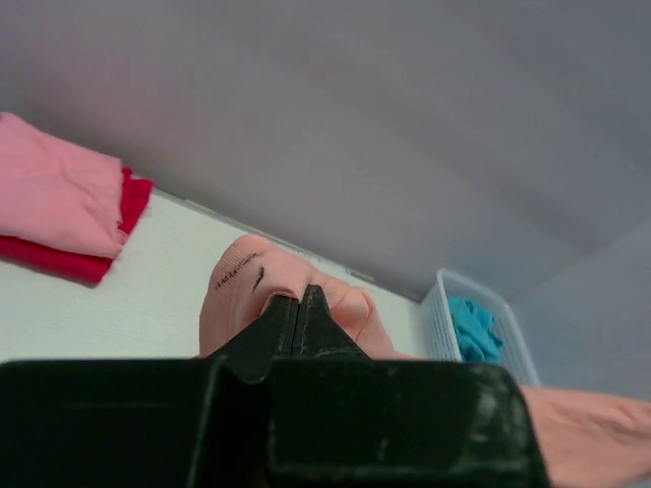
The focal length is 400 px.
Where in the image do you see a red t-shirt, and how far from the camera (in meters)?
[63, 262], 0.543 meters

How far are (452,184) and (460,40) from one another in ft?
0.869

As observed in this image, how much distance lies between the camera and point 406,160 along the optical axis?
2.340 ft

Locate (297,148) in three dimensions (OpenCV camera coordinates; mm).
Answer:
(-35, -173, 698)

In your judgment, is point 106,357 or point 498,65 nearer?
point 106,357

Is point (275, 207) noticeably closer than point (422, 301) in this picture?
Yes

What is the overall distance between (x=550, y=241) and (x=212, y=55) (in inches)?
30.39

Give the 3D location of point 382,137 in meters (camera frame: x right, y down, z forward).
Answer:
(0.111, -0.188, 0.681)

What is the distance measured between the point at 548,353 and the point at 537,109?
0.552 metres

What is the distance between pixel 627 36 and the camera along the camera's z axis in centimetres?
55.7

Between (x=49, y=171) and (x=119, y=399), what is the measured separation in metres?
0.652

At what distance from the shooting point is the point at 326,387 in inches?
1.30

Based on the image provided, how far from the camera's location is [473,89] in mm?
617

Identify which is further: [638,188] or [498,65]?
[638,188]

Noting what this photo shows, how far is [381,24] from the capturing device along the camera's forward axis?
0.549 m

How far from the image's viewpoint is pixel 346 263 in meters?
0.926

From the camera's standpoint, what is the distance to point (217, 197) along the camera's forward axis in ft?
2.568

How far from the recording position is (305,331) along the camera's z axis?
9.7cm
